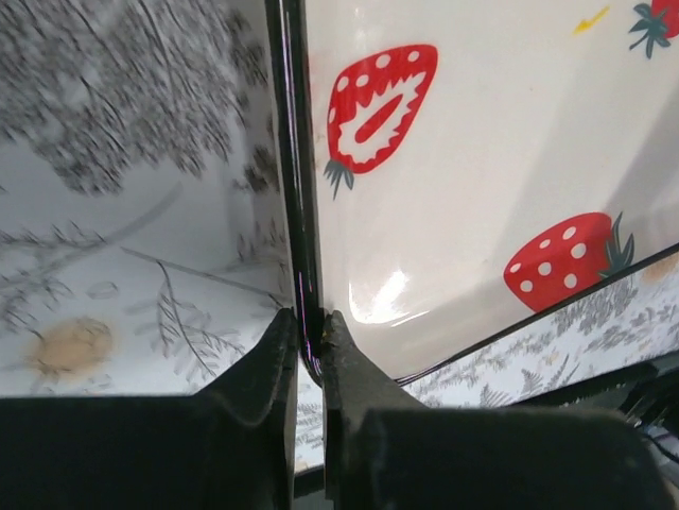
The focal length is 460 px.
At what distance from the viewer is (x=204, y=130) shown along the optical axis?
107mm

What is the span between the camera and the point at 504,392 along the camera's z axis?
284 millimetres

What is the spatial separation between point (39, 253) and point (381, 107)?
9.4 centimetres

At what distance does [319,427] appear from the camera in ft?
0.68

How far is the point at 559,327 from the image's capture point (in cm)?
26.8

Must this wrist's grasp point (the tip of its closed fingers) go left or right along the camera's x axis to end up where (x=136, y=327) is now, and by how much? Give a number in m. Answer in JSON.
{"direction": "left", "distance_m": 0.049}

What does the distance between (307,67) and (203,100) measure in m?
0.03

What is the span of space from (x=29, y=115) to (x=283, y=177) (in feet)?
0.20

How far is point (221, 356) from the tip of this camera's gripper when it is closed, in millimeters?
33

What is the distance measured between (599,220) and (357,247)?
131 millimetres

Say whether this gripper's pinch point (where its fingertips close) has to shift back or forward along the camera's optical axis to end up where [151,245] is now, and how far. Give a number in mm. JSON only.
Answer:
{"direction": "back", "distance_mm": 32}

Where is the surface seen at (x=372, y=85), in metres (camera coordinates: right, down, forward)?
(0.009, -0.045, 0.121)

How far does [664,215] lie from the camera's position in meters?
0.24

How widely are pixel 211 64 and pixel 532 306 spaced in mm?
194

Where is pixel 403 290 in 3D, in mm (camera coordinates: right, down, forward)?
(24, 14, 177)

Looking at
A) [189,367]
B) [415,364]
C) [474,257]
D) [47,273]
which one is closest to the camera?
[47,273]

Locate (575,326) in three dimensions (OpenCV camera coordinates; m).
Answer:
(0.141, 0.043, 0.279)

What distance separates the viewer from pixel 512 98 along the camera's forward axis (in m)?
0.15

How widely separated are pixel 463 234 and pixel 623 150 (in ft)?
0.26

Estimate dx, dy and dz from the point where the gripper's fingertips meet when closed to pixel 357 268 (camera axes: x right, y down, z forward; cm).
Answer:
(1.6, -1.6, 0.8)

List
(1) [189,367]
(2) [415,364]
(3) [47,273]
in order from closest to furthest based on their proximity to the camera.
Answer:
(3) [47,273], (1) [189,367], (2) [415,364]

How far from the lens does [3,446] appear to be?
3.0cm

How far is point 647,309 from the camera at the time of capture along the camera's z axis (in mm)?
323

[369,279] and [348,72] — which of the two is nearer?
[348,72]

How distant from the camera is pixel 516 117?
153mm

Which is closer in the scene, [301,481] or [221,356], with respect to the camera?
[221,356]

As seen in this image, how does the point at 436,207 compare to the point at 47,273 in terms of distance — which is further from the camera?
the point at 436,207
